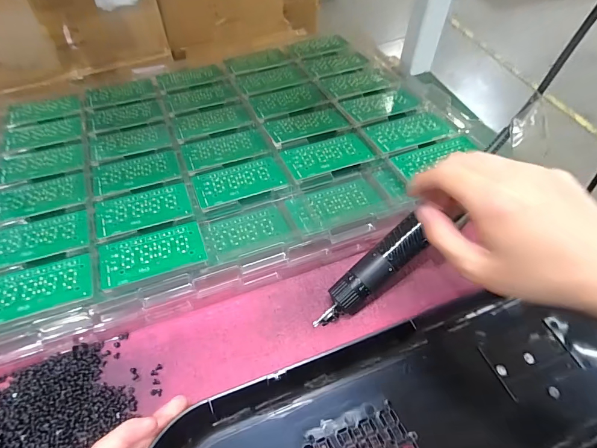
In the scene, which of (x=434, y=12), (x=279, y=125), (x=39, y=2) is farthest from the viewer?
(x=39, y=2)

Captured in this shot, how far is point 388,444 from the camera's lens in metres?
0.271

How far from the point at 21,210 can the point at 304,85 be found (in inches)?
16.77

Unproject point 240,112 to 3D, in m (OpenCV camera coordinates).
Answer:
(-0.088, -0.160, 0.530)

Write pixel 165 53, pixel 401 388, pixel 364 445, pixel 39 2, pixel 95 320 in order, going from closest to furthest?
pixel 364 445
pixel 95 320
pixel 401 388
pixel 39 2
pixel 165 53

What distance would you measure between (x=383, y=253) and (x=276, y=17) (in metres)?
1.544

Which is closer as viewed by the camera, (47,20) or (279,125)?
(279,125)

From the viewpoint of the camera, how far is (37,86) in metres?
0.906

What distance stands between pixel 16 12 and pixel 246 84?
0.652 meters

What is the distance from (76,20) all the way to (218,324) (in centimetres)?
91.0

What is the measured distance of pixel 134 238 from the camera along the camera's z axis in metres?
0.374

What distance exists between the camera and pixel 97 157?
46.0 centimetres

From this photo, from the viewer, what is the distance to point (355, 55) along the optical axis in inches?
24.96

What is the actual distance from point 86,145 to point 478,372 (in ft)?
1.805

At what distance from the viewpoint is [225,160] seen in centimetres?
46.0

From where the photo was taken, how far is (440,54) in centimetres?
245.7

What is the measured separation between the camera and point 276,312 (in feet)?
1.182

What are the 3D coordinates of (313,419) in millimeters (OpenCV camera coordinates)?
(12, 161, 280)

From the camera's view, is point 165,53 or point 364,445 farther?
point 165,53

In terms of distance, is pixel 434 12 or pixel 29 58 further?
pixel 29 58

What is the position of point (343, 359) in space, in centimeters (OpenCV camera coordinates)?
(3.8, 11.8, 30.3)

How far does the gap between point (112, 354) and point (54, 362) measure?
0.178ft

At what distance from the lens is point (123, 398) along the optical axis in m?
0.300
